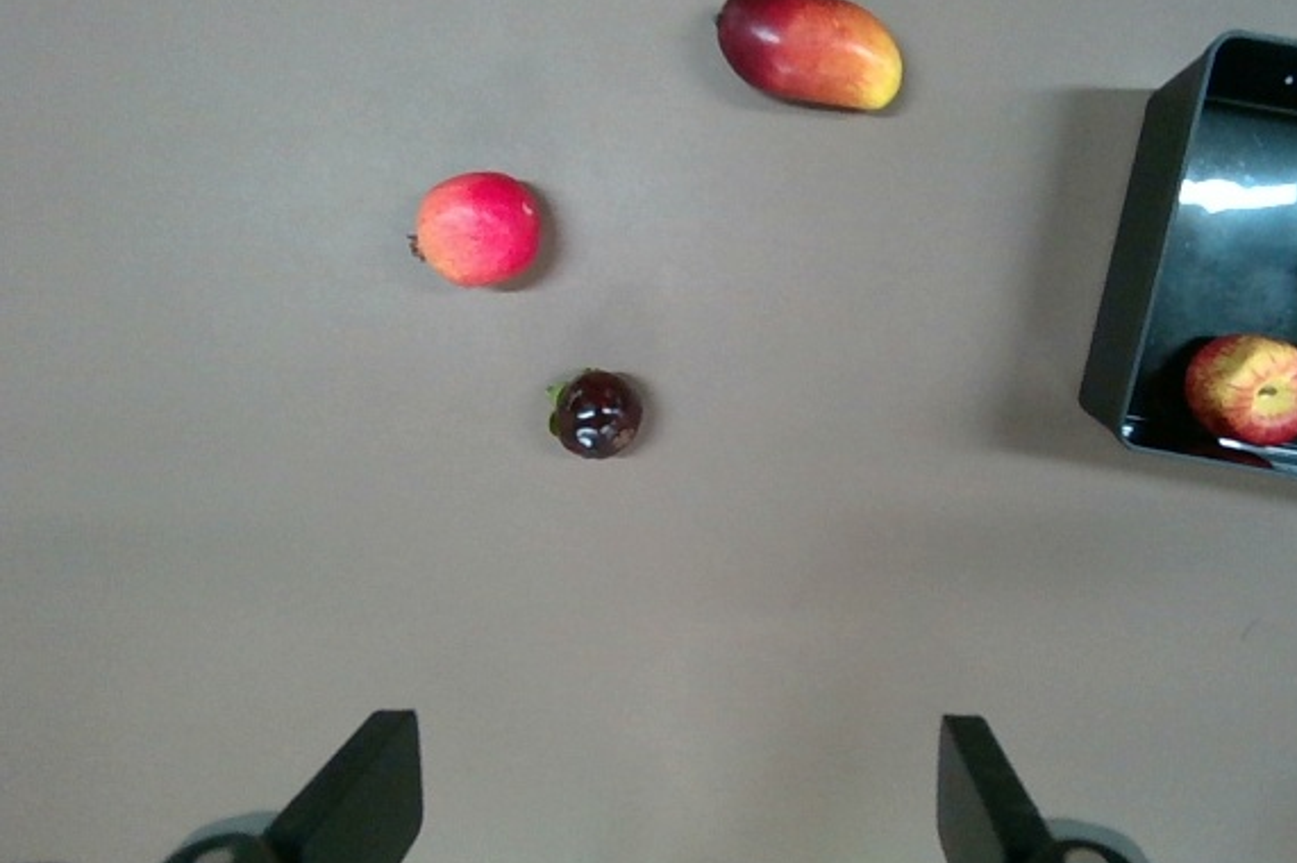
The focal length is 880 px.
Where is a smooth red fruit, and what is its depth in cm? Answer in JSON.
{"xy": [478, 235], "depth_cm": 55.6}
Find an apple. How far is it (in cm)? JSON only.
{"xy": [1254, 389], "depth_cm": 54.9}
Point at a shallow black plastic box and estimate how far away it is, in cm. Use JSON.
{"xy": [1275, 132], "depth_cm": 58.6}
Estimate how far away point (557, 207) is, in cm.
61.9
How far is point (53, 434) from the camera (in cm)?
66.7
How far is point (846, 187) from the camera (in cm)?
60.6
